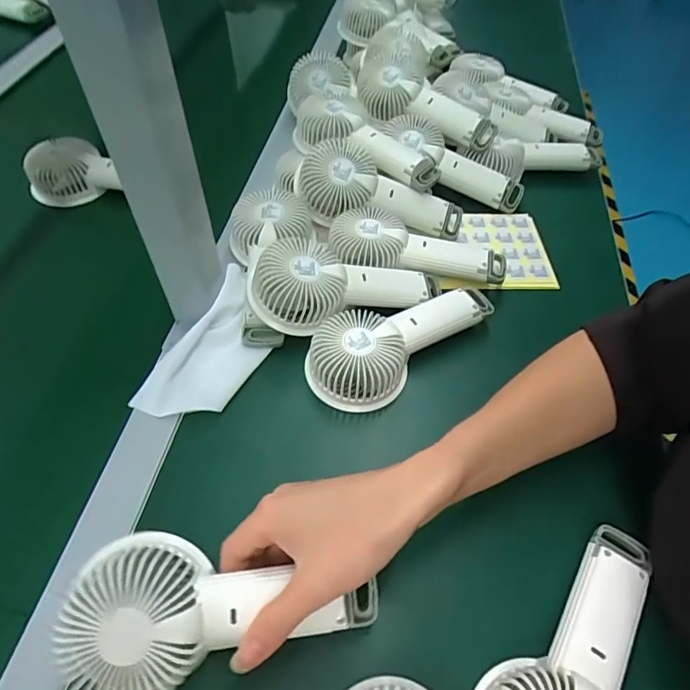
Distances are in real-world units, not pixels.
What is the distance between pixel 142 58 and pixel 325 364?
9.43 inches

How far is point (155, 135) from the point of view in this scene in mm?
304

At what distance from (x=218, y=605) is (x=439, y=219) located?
414mm

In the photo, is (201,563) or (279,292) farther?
(279,292)

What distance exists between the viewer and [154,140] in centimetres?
30.6

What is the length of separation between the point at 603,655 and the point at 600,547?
0.066m

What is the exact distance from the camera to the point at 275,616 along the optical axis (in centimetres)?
26.6

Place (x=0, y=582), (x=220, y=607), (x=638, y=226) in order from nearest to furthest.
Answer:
(x=220, y=607)
(x=0, y=582)
(x=638, y=226)

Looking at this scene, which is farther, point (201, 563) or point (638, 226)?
point (638, 226)

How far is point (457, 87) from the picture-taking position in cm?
58.3

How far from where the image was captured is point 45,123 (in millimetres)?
531

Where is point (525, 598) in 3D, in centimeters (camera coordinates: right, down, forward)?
(13.7, 19.3, 36.3)

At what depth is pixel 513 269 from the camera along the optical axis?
0.504 meters

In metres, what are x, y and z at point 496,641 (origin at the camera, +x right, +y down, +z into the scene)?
(0.114, 0.223, 0.360)

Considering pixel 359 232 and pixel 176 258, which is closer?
pixel 176 258

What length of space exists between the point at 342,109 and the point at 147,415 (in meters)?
0.384

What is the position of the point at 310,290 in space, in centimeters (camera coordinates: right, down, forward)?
(-3.0, -4.7, 41.4)

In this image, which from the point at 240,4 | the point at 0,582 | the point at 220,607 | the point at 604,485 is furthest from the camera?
the point at 240,4

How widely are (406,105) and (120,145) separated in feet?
1.232

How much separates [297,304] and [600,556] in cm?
29.2

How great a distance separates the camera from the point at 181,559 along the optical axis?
0.295 meters

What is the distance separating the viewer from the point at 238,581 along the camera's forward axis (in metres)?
0.284

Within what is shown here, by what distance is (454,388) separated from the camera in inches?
18.13
